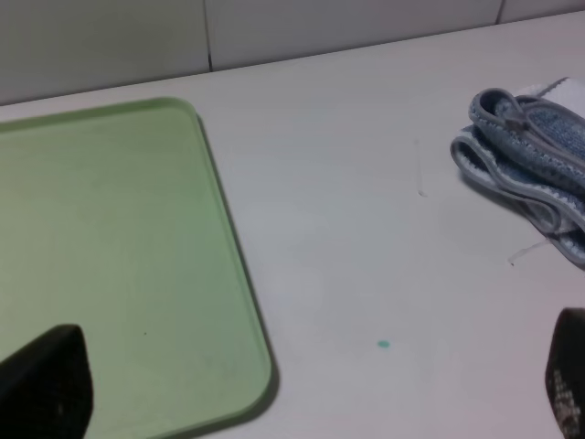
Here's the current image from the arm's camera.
> Where in the image can you see the tray?
(111, 257)
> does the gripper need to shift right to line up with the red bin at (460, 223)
I can't answer that: there isn't a red bin in the photo.
